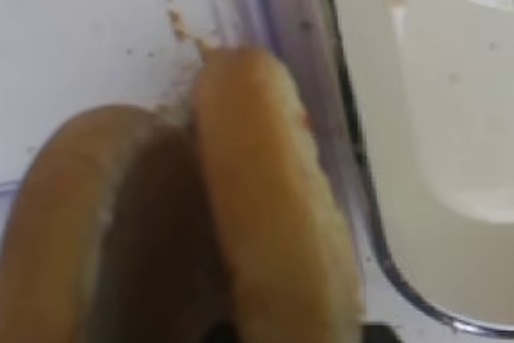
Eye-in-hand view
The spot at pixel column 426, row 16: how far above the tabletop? About 0.000 metres.
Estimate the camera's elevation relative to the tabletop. About 0.153 metres.
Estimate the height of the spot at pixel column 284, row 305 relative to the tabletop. About 0.079 metres.
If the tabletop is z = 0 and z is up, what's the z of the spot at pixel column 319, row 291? About 0.078 metres.
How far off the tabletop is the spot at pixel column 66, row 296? About 0.074 metres.
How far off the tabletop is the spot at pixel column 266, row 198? About 0.070 metres.
